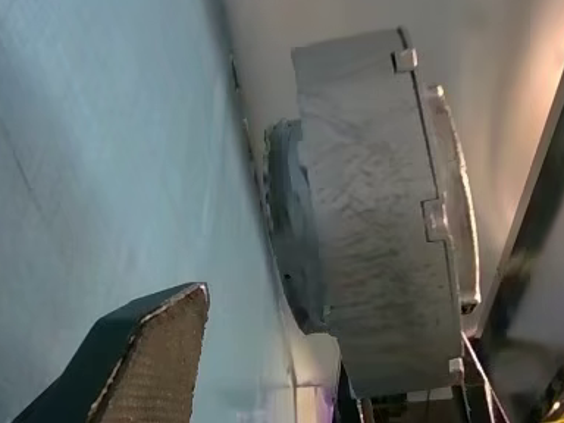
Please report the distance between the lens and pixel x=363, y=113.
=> 10.3 cm
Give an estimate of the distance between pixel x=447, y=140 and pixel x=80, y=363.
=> 7.0 cm
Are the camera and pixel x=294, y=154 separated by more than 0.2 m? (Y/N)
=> N
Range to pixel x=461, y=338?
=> 10.4 cm
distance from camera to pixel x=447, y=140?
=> 10.4 cm
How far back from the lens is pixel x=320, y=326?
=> 11.0 cm
